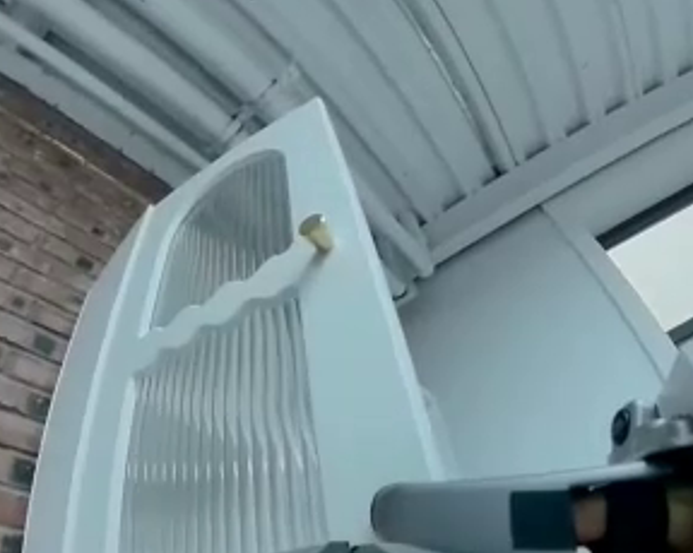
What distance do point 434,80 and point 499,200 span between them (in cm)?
65.0

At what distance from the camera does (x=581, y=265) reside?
4.748 ft

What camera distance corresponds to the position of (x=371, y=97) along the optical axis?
4.983 ft

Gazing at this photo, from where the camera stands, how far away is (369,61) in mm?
1419

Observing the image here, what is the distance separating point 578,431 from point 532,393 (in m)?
0.234

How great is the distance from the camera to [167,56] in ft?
3.688

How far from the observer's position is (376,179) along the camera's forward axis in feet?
5.869

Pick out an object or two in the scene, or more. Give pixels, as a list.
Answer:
- white cabinet door (224,412)
- small knob (316,241)

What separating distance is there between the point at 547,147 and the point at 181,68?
166.5cm

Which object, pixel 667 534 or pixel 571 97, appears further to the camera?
pixel 571 97

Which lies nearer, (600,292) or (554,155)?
(600,292)

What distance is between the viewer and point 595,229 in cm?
173.1

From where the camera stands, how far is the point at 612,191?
1632 mm

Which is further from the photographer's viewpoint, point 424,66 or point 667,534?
point 424,66

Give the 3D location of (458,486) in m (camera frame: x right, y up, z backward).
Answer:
(0.038, -0.068, -0.103)

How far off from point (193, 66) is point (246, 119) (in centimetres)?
23.8

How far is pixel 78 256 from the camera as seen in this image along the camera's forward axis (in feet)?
2.426

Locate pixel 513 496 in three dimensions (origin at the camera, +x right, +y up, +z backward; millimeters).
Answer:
(53, -66, -92)
